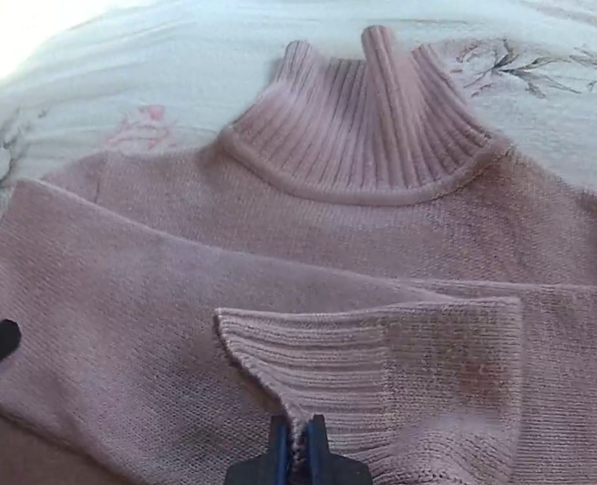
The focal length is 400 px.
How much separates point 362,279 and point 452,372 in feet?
0.214

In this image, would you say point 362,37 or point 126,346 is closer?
point 126,346

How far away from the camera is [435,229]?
7.70 inches

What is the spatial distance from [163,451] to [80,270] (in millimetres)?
119

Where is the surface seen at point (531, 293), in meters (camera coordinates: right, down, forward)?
(0.107, 0.019, 0.161)

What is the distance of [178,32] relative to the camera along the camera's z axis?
363 millimetres

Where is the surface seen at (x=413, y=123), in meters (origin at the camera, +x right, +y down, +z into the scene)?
(0.069, -0.075, 0.233)

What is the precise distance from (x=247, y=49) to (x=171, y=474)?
12.93 inches

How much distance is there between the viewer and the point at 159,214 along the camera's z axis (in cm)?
23.6

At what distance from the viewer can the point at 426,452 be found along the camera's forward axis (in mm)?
116

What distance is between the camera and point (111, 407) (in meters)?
0.172

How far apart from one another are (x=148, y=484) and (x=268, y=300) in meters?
0.105

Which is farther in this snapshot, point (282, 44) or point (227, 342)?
point (282, 44)

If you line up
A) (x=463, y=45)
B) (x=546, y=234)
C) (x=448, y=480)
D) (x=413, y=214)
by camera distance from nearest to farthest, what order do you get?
(x=448, y=480) → (x=546, y=234) → (x=413, y=214) → (x=463, y=45)

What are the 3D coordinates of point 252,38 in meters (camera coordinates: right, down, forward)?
(-0.041, -0.193, 0.339)

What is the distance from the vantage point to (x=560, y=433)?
0.128 meters

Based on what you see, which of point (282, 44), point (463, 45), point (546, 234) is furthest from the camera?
point (282, 44)

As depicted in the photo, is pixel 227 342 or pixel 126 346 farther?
pixel 126 346

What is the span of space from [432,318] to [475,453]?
0.053 metres

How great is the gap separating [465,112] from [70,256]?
0.246 m

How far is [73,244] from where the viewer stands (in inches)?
8.64

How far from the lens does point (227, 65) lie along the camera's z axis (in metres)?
0.318

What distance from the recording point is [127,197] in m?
0.242
